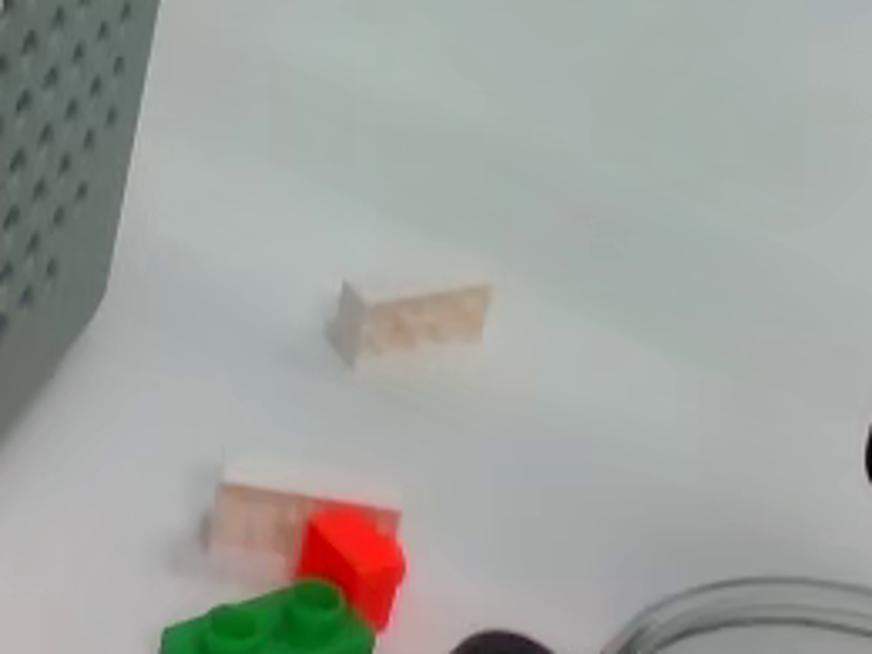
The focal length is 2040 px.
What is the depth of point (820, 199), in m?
0.51
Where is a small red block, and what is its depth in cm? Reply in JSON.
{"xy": [350, 555], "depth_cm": 33.0}
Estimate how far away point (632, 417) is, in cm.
40.7
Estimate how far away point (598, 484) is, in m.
0.39
